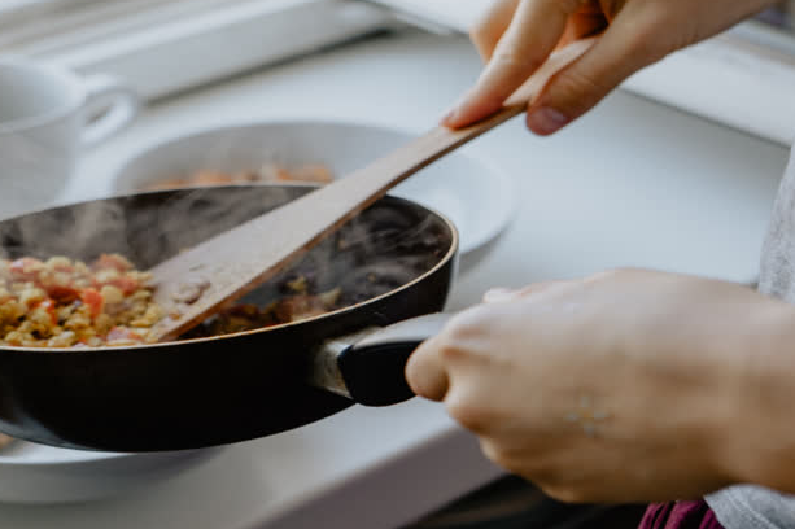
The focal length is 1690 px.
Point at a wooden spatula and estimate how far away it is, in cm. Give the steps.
Position in the image: (309, 218)
Edge pixels: (149, 335), (589, 43)
Size in the image = sqrt((589 - 149)^2 + (335 - 43)^2) = 528 px
Real size ≈ 22.5 cm
Distance from the camera = focal length * real size / size in the image = 1690 * 22.5 / 528 = 72.0 cm
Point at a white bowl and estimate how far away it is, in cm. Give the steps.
Position in the image: (343, 156)
Edge pixels: (140, 152), (514, 199)
Size in the image = sqrt((514 - 140)^2 + (199 - 152)^2) = 377 px
Real size ≈ 20.9 cm
Distance from the camera = focal length * real size / size in the image = 1690 * 20.9 / 377 = 93.7 cm
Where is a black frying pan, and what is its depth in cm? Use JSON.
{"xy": [209, 367], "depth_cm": 62.0}
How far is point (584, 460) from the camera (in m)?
0.547
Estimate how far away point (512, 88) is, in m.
0.740
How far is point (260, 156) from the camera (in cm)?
96.2
